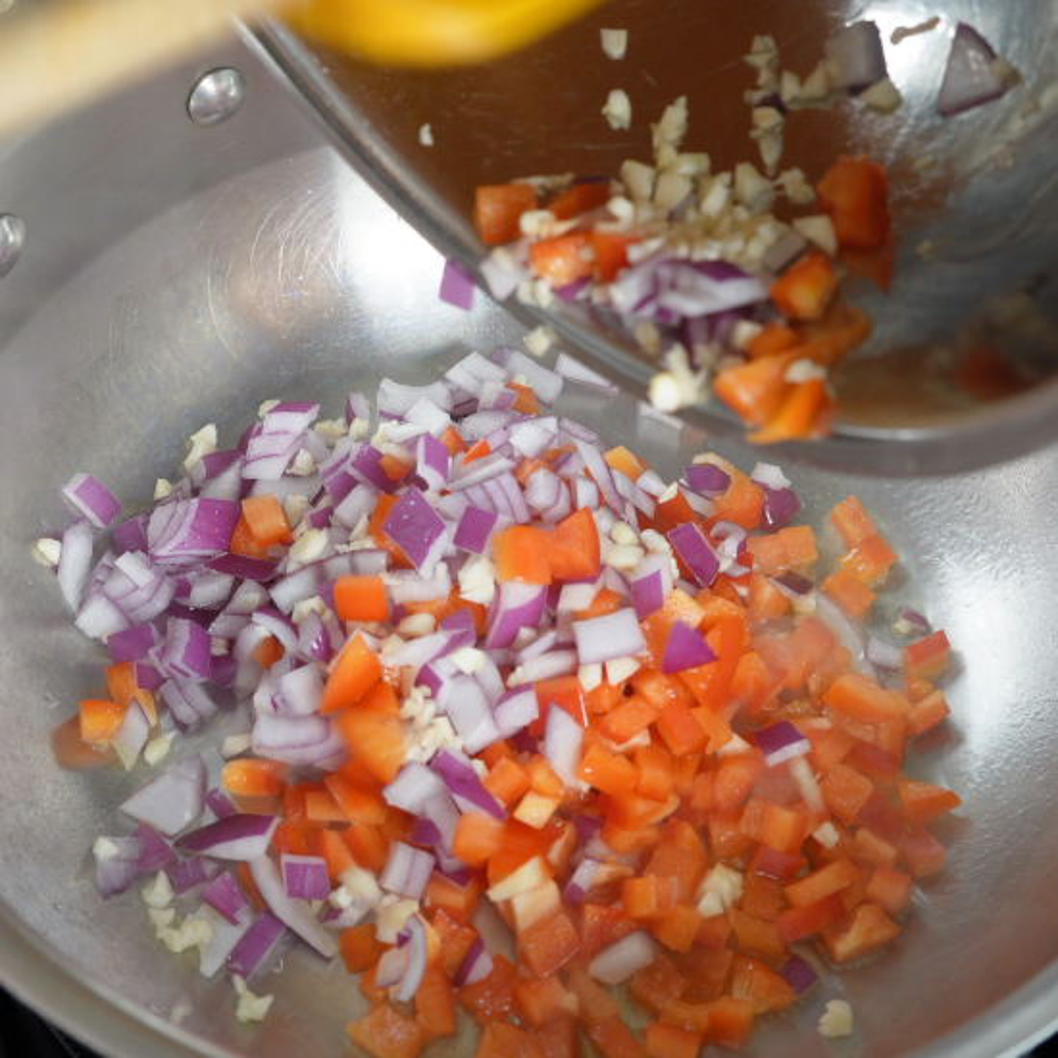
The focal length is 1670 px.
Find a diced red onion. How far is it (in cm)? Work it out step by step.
Pixel: (231, 837)
Edges: (177, 845), (274, 831)
Size in pixels = sqrt((274 - 177)^2 + (845 - 831)^2) = 98 px
Real size ≈ 2.5 cm
Distance = focal length * real size / size in pixels = 1670 * 2.5 / 98 = 42.6 cm
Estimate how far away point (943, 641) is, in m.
0.48
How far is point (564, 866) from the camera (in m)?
0.44
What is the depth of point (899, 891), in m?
0.43
